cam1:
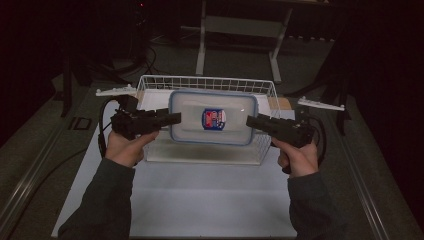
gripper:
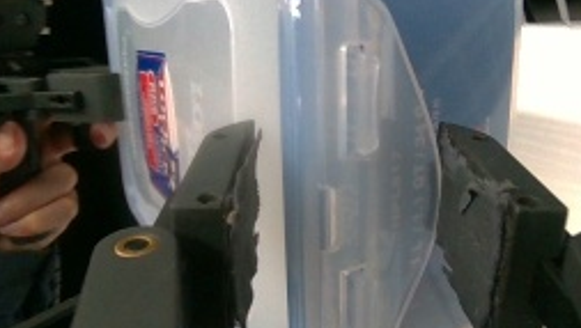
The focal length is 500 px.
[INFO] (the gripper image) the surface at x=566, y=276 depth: 6.9 cm
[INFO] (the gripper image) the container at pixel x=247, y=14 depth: 12.4 cm
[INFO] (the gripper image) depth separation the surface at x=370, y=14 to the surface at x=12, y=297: 27.1 cm
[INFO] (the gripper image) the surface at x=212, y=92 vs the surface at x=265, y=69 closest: the surface at x=265, y=69
